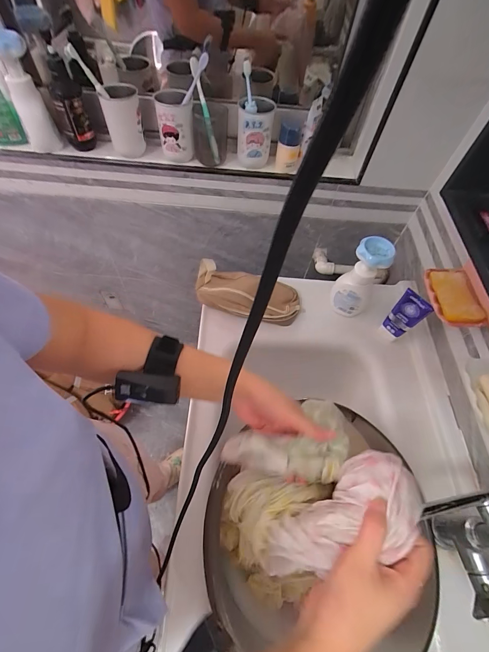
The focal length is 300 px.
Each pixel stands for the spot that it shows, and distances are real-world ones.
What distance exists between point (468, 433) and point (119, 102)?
36.82 inches

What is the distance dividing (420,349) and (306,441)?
0.42m

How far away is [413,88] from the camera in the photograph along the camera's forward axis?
551mm

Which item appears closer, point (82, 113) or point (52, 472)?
point (52, 472)

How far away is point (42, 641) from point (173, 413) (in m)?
1.27

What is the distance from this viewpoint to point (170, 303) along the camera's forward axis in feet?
3.73

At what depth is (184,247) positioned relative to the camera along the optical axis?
91.9 cm

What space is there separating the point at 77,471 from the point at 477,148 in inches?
25.56

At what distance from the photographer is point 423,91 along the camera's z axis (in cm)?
56.7

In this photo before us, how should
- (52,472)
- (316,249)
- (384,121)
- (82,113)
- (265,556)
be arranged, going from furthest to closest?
1. (316,249)
2. (82,113)
3. (384,121)
4. (265,556)
5. (52,472)

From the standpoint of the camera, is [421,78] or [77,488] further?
[421,78]

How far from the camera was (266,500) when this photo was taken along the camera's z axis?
38.6 cm

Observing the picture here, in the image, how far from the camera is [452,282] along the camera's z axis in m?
0.56

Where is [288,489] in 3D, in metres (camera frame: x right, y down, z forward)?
(0.056, 0.207, 0.385)

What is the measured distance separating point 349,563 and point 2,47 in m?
0.93

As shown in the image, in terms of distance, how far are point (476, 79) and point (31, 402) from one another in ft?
2.85

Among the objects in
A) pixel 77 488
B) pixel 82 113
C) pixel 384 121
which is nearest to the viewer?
pixel 77 488

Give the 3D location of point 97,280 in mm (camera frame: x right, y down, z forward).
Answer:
(-507, -156, 1049)

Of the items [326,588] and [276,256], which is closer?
[276,256]

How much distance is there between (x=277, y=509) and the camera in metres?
0.37

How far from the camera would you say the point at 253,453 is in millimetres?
386

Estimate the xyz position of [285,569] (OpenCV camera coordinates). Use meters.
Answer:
(0.046, 0.274, 0.342)

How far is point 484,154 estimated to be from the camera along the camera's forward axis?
44.6 cm
